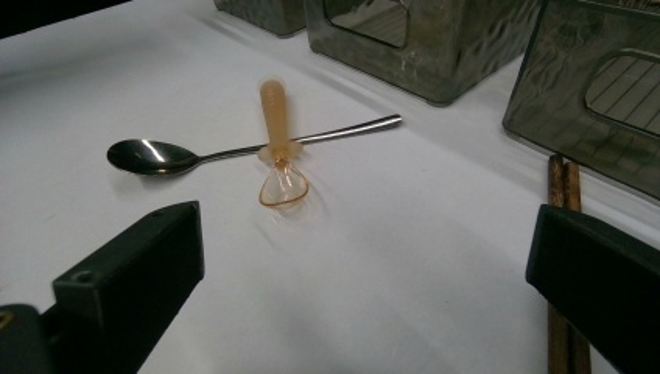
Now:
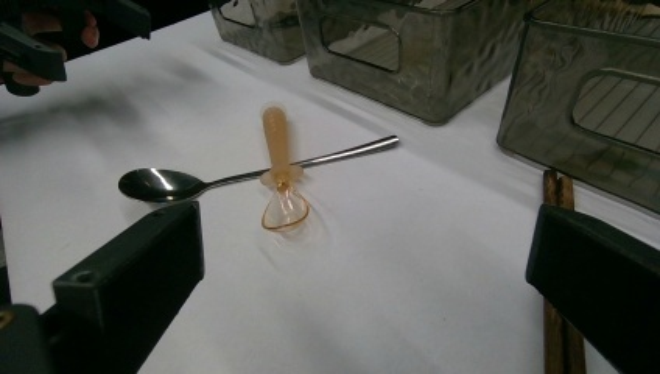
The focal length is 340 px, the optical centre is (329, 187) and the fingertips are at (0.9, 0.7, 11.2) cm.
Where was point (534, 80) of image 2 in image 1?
[546, 61]
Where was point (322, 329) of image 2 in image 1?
[321, 309]
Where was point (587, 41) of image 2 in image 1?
[608, 18]
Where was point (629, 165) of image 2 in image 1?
[637, 152]
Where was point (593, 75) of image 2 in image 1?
[612, 56]
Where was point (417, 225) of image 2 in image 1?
[420, 206]
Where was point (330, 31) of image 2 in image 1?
[333, 4]
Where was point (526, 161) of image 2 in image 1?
[532, 145]
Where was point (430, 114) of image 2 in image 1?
[434, 94]
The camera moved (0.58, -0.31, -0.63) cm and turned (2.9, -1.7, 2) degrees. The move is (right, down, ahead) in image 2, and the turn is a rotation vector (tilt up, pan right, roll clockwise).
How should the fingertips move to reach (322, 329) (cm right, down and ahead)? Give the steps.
Same point in image 1: (321, 309)
Lens distortion: small
Corrected for the turn = (321, 309) rotated by (-2.9, 1.7, -2) degrees = (336, 329)
Shift in x = 336 - 322 = 14 px
Pixels from centre = 336 - 329 = 7 px
Depth = (focal length · move right - pixels from centre · move ahead) / shift = (340 · 0.58 - 7 · (-0.63)) / 14 = (197.2 - (-4.41)) / 14 = 201.61 / 14 = 14.4 cm
Right of the camera = (x - centre x) · depth / focal length = (322 - 329) · 14.4 / 340 = -0.3 cm
Down from the camera = (y - centre y) · depth / focal length = (329 - 187) · 14.4 / 340 = 6.0 cm
From the fingertips = (right, down, depth) - fingertips = (-0.3, 6.0, 14.4) - (0.9, 0.7, 11.2) = (-1.2, 5.3, 3.2) cm
Would the fingertips close on that exact spot? no
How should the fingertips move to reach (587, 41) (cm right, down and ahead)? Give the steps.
Same point in image 1: (608, 18)
Lens distortion: small
Corrected for the turn = (608, 18) rotated by (-2.9, 1.7, -2) degrees = (612, 25)
Shift in x = 612 - 587 = 25 px
Pixels from centre = 612 - 329 = 283 px
Depth = (focal length · move right - pixels from centre · move ahead) / shift = (340 · 0.58 - 283 · (-0.63)) / 25 = (197.2 - (-178.29)) / 25 = 375.49 / 25 = 15.0 cm
Right of the camera = (x - centre x) · depth / focal length = (587 - 329) · 15.0 / 340 = 11.4 cm
Down from the camera = (y - centre y) · depth / focal length = (41 - 187) · 15.0 / 340 = -6.4 cm
From the fingertips = (right, down, depth) - fingertips = (11.4, -6.4, 15.0) - (0.9, 0.7, 11.2) = (10.5, -7.1, 3.8) cm
Would the fingertips close on that exact spot? no
